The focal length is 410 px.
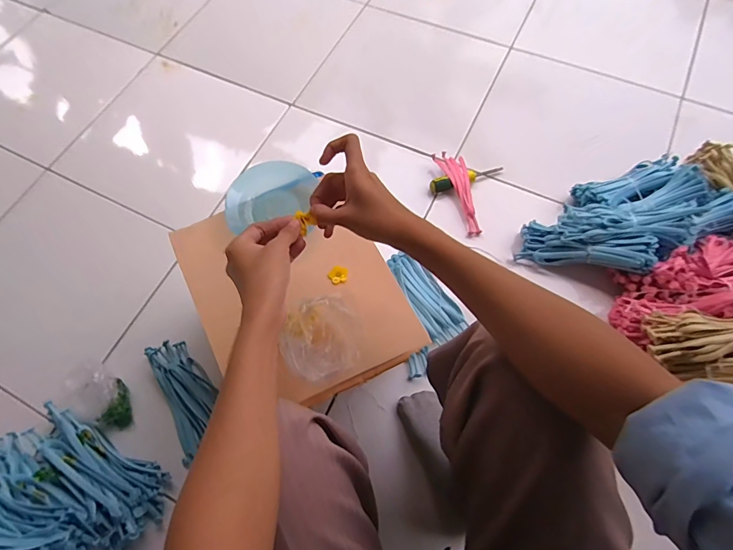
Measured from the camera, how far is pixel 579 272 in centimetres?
75.8

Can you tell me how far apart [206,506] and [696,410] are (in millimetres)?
280

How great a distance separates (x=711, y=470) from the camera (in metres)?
0.219

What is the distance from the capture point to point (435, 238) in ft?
1.194

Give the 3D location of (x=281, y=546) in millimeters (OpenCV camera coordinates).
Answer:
(-60, 189, 282)

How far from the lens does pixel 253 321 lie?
12.54 inches

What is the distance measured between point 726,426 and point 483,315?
0.505 feet

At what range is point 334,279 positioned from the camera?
51.3 cm

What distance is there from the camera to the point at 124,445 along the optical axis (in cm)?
63.8

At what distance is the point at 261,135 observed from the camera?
91.0 centimetres

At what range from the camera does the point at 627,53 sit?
3.844ft

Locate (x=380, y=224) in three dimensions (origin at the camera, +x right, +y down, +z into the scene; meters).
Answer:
(0.011, -0.046, 0.374)

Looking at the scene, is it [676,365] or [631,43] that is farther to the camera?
[631,43]

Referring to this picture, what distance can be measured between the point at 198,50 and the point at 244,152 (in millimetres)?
375

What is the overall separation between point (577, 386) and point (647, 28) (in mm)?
1227

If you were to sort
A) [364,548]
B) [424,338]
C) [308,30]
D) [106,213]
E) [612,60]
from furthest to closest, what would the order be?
1. [612,60]
2. [308,30]
3. [106,213]
4. [424,338]
5. [364,548]

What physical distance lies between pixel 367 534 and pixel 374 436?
336mm

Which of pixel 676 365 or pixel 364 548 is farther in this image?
pixel 676 365

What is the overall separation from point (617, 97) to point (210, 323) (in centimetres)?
105.0

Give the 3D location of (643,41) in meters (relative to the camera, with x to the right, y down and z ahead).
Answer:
(0.722, -0.613, 1.136)

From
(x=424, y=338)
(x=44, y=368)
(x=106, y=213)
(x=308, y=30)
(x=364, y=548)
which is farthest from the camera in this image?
(x=308, y=30)

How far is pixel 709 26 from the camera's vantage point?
1.213 meters

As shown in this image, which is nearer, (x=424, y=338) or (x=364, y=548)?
(x=364, y=548)
